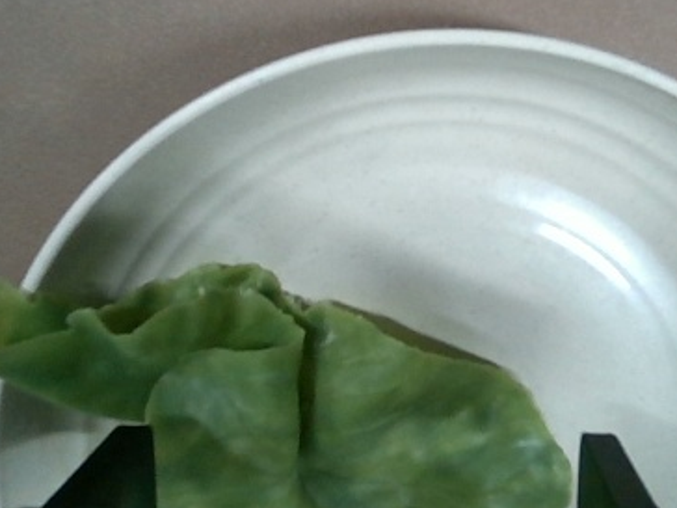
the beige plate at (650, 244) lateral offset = 6.4 cm to the right
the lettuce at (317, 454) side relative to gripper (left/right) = left
